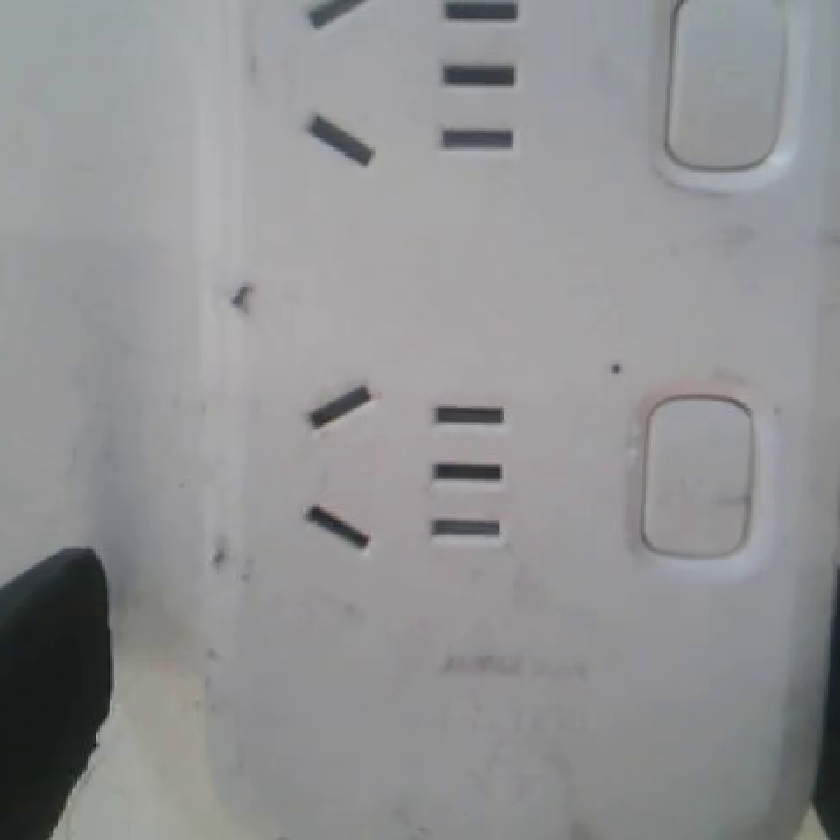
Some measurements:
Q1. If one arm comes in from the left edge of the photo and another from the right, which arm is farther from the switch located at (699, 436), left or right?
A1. Left

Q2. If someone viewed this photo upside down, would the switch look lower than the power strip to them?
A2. No

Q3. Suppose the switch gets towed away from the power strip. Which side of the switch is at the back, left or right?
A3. Left

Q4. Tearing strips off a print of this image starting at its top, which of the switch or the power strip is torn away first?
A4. The power strip

